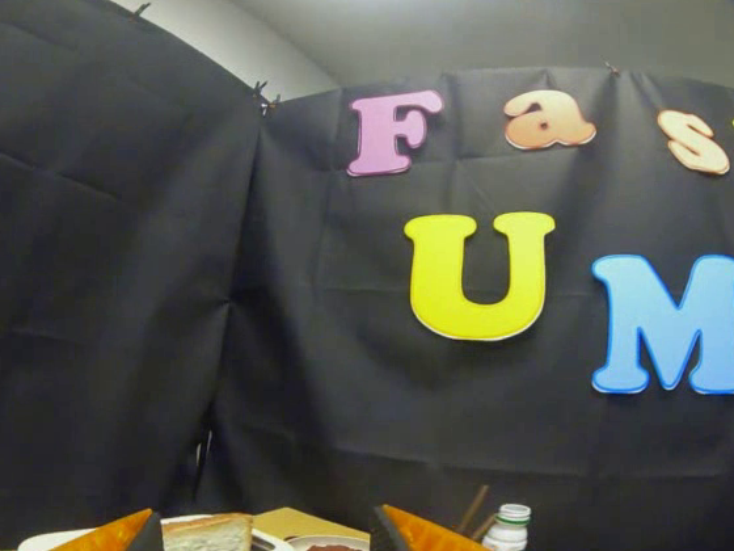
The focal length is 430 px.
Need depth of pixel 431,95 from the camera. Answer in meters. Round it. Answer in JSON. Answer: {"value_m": 1.13}
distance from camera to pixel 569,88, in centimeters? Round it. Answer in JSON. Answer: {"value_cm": 98}
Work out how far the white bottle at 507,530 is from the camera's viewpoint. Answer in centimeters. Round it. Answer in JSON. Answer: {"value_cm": 36}
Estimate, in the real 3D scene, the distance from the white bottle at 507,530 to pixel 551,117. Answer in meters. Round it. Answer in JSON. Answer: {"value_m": 1.03}
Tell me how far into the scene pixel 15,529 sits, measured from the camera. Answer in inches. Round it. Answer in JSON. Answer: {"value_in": 18}
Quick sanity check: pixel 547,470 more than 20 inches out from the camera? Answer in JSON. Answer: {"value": true}
